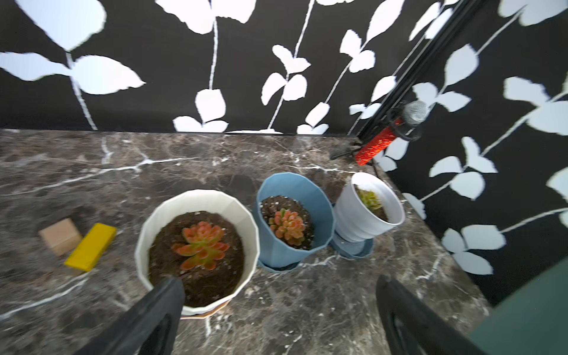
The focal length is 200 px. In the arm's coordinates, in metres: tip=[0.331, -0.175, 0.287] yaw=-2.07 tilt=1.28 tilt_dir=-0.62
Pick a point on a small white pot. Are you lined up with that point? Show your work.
Small white pot: pixel (359, 226)
Where the gripper would land if lowered straight down: (208, 352)
Error right in the image ≈ 0.251 m
Error up in the image ≈ 0.187 m
Image right, in the arm's axes = (cos(yaw), sin(yaw)) = (cos(-2.07), sin(-2.07)) = (-0.479, -0.878)
Image up, in the arm's axes = (-sin(yaw), cos(yaw)) = (0.878, -0.479)
Move = error right · image right + error up · image up = 0.251 · (-0.479, -0.878) + 0.187 · (0.878, -0.479) = (0.044, -0.310) m
Goal = tip + move = (0.331, -0.175) + (0.044, -0.310) = (0.375, -0.485) m
Distance to move = √(0.044² + (-0.310)²) = 0.313 m
Lined up (within 0.02 m)? 0.313 ≥ 0.02, so no
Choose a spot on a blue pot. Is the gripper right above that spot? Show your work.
Blue pot: pixel (290, 185)
Where the gripper would land if lowered straight down: (208, 352)
Error right in the image ≈ 0.087 m
Error up in the image ≈ 0.221 m
Image right, in the arm's axes = (cos(yaw), sin(yaw)) = (cos(-2.07), sin(-2.07)) = (-0.479, -0.878)
Image up, in the arm's axes = (-sin(yaw), cos(yaw)) = (0.878, -0.479)
Move = error right · image right + error up · image up = 0.087 · (-0.479, -0.878) + 0.221 · (0.878, -0.479) = (0.152, -0.182) m
Goal = tip + move = (0.331, -0.175) + (0.152, -0.182) = (0.483, -0.357) m
Distance to move = √(0.152² + (-0.182)²) = 0.237 m
Lined up (within 0.02 m)? 0.237 ≥ 0.02, so no
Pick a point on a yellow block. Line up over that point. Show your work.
Yellow block: pixel (85, 255)
Where the gripper would land if lowered straight down: (208, 352)
Error right in the image ≈ -0.190 m
Error up in the image ≈ 0.089 m
Image right, in the arm's axes = (cos(yaw), sin(yaw)) = (cos(-2.07), sin(-2.07)) = (-0.479, -0.878)
Image up, in the arm's axes = (-sin(yaw), cos(yaw)) = (0.878, -0.479)
Move = error right · image right + error up · image up = -0.190 · (-0.479, -0.878) + 0.089 · (0.878, -0.479) = (0.169, 0.124) m
Goal = tip + move = (0.331, -0.175) + (0.169, 0.124) = (0.500, -0.051) m
Distance to move = √(0.169² + 0.124²) = 0.210 m
Lined up already (within 0.02 m)? 0.210 ≥ 0.02, so no
